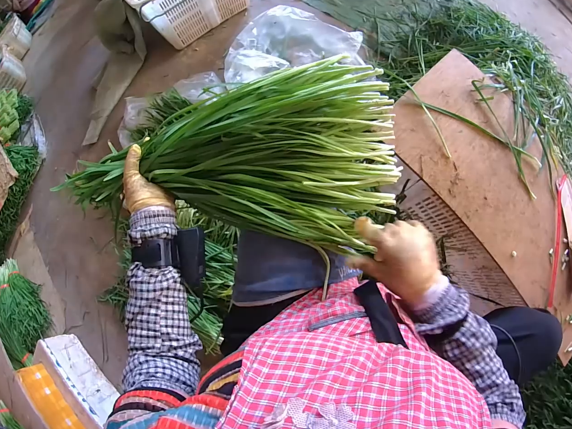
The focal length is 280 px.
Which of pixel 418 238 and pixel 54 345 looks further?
pixel 54 345

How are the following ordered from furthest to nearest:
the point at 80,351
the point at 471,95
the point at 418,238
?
the point at 80,351, the point at 471,95, the point at 418,238

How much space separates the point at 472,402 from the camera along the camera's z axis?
15.8 cm

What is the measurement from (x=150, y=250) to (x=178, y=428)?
0.236m

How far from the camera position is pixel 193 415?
6.36 inches

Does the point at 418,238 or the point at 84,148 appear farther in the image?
the point at 84,148

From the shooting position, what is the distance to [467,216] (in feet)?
1.420

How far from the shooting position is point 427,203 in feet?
1.822

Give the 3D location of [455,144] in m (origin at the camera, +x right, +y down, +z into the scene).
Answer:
(0.319, -0.142, 0.455)

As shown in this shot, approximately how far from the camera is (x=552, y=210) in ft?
1.360

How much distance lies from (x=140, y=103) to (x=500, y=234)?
119.7cm

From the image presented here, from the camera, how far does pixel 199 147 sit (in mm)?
367

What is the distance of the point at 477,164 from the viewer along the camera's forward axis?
444mm

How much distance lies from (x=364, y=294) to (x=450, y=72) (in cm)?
49.8

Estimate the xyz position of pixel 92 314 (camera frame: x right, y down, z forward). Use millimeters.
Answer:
(-810, 381, 897)

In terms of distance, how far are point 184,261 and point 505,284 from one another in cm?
63.3

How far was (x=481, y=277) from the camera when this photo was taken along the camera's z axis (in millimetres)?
543

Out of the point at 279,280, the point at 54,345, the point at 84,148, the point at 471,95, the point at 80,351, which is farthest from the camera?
the point at 84,148

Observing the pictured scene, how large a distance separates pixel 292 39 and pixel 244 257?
3.023 ft

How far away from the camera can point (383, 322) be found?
0.291 m

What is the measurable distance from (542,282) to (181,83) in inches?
47.15

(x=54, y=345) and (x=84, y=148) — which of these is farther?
(x=84, y=148)

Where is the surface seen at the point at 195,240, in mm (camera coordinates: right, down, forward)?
(-117, 32, 350)
